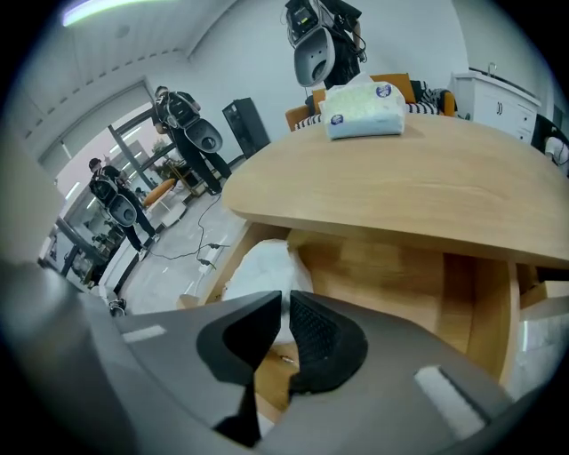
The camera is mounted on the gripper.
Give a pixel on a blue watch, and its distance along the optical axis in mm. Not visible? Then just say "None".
None
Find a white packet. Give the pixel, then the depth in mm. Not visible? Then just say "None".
(259, 266), 135mm
